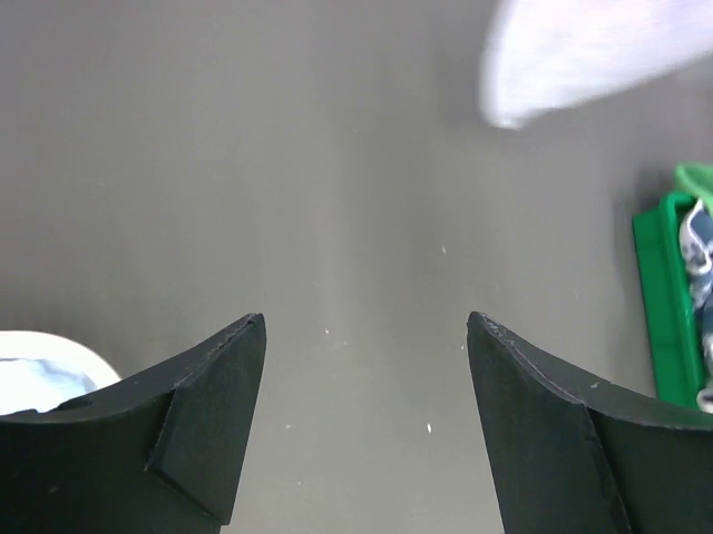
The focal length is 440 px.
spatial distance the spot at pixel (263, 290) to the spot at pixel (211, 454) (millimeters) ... 314
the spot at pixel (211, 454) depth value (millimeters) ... 99
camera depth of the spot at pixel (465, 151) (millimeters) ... 503
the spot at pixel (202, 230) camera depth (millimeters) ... 398
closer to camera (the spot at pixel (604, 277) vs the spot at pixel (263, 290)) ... spot at pixel (263, 290)
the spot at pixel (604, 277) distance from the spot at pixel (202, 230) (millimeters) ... 473
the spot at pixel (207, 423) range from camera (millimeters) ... 97
